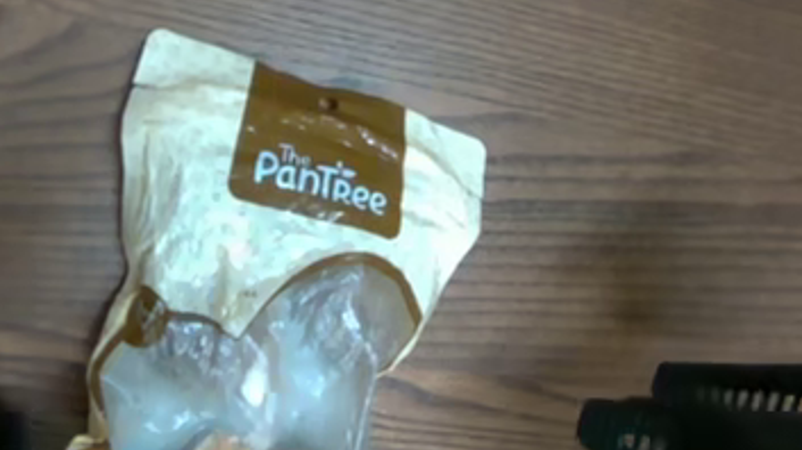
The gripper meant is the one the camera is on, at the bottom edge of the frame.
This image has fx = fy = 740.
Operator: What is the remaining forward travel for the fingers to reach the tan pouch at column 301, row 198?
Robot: About 174 mm
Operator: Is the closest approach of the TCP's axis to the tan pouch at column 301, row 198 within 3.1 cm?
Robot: No
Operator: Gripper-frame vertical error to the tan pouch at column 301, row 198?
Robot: 61 mm down
